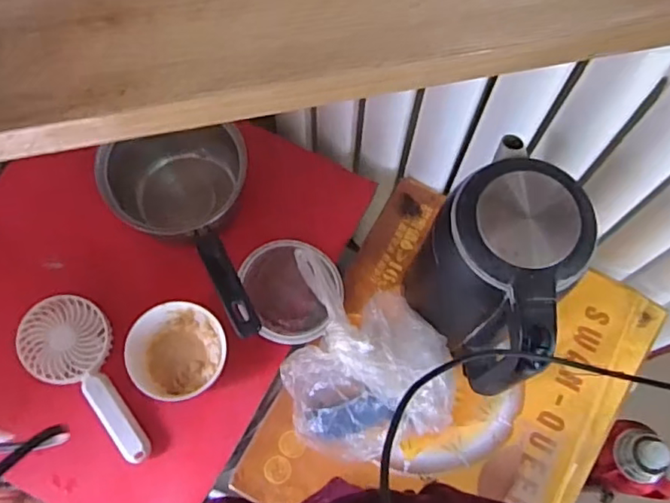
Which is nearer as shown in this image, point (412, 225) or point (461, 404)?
point (461, 404)

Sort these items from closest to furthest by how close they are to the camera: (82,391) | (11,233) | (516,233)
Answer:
1. (516,233)
2. (82,391)
3. (11,233)

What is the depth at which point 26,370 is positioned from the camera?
66.5 cm

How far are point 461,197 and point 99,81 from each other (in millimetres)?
371

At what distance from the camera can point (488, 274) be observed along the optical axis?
1.675ft

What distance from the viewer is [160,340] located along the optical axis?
0.700 m

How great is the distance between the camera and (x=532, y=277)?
500mm

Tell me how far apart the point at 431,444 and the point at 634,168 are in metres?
0.380

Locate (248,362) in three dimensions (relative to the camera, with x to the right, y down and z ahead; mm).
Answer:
(-105, 136, 709)

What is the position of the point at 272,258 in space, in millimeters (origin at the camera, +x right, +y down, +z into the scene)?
(-78, 10, 737)

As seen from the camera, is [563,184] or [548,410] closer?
[563,184]

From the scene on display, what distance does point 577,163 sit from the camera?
2.068 feet

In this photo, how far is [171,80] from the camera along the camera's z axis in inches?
9.07

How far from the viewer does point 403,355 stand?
605 millimetres

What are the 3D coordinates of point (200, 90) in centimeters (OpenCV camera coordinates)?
(-5.1, -6.1, 22.9)

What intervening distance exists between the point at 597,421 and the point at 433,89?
447 millimetres

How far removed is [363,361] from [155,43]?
418 mm

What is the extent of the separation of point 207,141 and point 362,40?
0.593 meters

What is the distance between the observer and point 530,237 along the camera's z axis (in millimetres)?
520

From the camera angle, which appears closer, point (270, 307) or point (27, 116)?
point (27, 116)

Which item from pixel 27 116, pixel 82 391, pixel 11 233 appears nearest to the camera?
pixel 27 116

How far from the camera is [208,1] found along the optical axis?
0.242m
